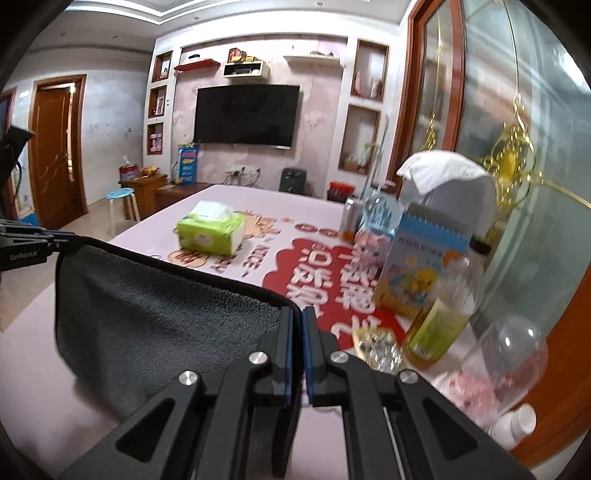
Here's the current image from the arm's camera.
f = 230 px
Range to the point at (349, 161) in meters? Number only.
1.934
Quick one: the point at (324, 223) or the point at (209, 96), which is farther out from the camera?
point at (209, 96)
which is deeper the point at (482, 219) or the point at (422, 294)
point at (482, 219)
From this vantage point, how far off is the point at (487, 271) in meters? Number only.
0.493
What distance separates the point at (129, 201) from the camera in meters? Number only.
1.939
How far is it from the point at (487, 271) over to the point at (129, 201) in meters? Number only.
2.881
